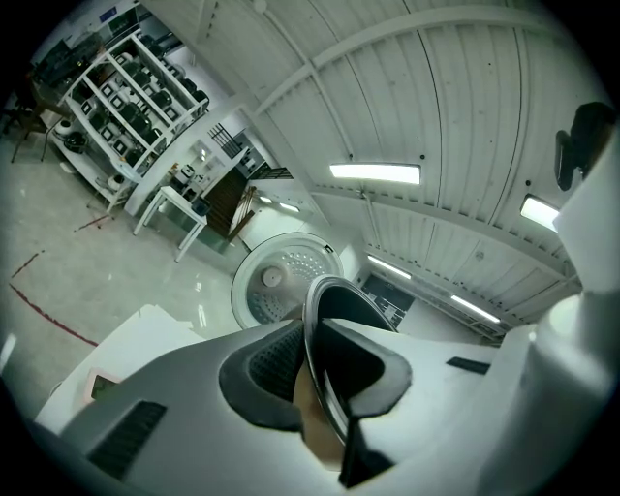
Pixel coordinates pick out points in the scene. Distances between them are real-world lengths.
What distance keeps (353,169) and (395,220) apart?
143.3 centimetres

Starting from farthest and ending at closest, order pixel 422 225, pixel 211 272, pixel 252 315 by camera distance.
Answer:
pixel 211 272, pixel 422 225, pixel 252 315

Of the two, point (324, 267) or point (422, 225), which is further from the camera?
point (422, 225)

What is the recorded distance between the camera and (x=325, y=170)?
2.648 m

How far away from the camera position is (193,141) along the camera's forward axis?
166.7 centimetres

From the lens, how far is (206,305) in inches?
61.76

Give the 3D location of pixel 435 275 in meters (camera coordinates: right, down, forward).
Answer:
(2.893, 0.654, 2.765)

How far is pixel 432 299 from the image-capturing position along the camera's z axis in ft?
11.271

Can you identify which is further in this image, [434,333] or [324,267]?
[434,333]

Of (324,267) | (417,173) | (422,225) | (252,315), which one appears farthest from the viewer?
(422,225)

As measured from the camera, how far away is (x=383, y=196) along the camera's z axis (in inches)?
86.03

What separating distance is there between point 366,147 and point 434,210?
1251 mm

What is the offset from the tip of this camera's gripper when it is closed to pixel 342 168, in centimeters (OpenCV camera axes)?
(40.5, -109.3, 164.2)

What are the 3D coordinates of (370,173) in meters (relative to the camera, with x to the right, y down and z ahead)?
(0.694, -0.857, 1.527)

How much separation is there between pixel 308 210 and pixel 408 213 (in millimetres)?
3331

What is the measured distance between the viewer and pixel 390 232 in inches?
114.29

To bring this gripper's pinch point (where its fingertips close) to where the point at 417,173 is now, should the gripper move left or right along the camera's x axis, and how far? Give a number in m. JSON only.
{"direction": "right", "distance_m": 0.991}

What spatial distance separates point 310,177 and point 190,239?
2748 millimetres

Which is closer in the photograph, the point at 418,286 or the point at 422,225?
the point at 422,225

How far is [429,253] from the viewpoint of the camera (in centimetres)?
244.2

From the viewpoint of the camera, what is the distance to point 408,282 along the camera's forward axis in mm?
3753

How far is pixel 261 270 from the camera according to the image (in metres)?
0.276

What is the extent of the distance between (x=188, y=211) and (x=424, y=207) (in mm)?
3249

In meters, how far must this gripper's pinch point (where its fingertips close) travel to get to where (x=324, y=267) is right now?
0.240

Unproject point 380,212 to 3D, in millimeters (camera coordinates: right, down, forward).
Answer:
(1336, -673, 2624)

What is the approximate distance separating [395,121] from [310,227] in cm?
356.2

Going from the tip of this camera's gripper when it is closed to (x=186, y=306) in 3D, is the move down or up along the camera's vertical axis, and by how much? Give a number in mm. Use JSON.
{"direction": "down", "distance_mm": 603}
